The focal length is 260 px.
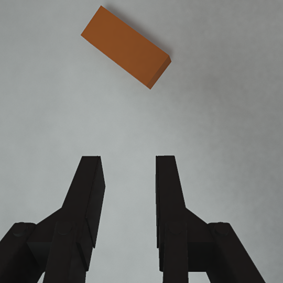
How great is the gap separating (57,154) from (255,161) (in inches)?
8.79

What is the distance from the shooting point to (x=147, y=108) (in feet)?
0.963

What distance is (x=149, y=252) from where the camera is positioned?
29.5cm

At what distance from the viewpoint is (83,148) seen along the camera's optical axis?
12.26 inches

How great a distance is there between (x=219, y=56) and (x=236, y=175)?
0.127m

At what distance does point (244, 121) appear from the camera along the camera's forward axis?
0.271 m

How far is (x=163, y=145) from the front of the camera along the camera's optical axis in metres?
0.290

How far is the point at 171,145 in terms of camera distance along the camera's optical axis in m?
0.288

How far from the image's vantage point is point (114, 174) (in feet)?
0.994

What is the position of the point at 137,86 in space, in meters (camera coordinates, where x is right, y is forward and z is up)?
(-0.004, 0.296, 0.062)

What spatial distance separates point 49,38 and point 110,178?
183 mm

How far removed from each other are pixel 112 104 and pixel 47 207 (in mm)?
149

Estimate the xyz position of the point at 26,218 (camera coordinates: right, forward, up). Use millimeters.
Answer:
(-143, 329, -95)

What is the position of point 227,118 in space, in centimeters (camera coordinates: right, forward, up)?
(9.1, 27.4, 2.5)

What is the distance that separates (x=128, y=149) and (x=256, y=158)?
5.41 inches

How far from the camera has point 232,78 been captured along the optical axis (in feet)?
0.895

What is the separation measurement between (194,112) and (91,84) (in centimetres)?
12.4

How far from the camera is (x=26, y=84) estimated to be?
0.328m
